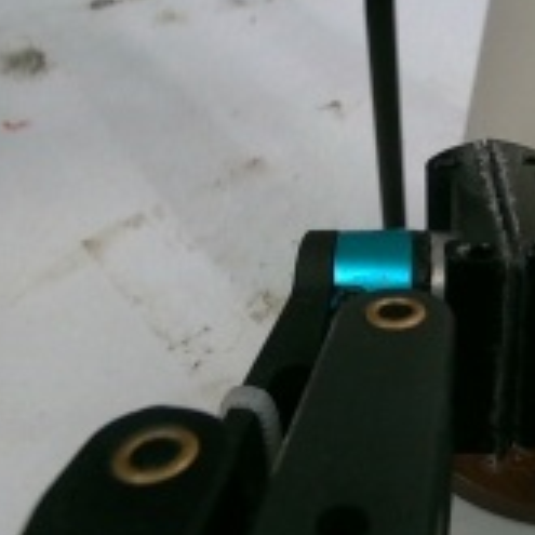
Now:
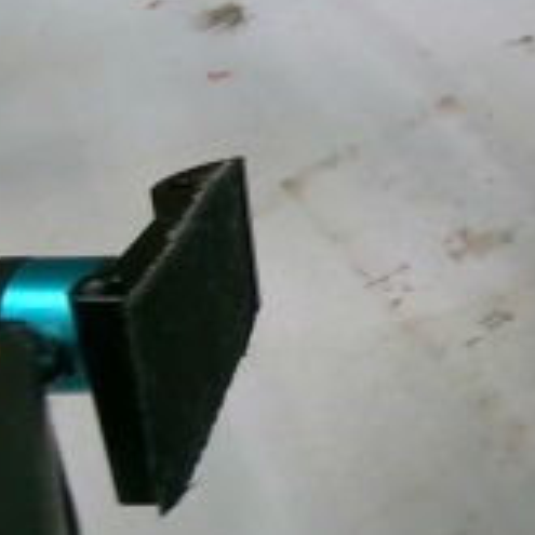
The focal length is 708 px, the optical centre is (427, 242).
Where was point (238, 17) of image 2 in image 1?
[39, 64]
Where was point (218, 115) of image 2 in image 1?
[13, 168]
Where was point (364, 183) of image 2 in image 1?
[169, 244]
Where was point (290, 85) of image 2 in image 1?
[94, 140]
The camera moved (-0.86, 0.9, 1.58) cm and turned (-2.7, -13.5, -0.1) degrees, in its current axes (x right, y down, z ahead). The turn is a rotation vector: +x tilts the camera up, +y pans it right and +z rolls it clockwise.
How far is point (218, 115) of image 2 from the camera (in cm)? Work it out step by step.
Same point in image 1: (13, 168)
Lens distortion: small
With the camera's turn undone = (13, 168) rotated by (2.7, 13.5, 0.1) degrees = (212, 142)
Shift in y = 142 − 115 = 27 px
Pixels from centre = 142 − 242 = -100 px
Depth = (focal length × move down − pixels from centre × move ahead) ÷ shift = (708 × 0.9 − (-100) × 1.58) ÷ 27 = (637.2 − (-158)) ÷ 27 = 795.2 ÷ 27 = 29.5 cm
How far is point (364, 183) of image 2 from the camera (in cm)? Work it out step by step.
Same point in image 1: (169, 244)
Lens distortion: small
With the camera's turn undone = (169, 244) rotated by (2.7, 13.5, 0.1) degrees = (346, 211)
Shift in y = 211 − 183 = 28 px
Pixels from centre = 211 − 242 = -31 px
Depth = (focal length × move down − pixels from centre × move ahead) ÷ shift = (708 × 0.9 − (-31) × 1.58) ÷ 28 = (637.2 − (-48.98)) ÷ 28 = 686.18 ÷ 28 = 24.5 cm
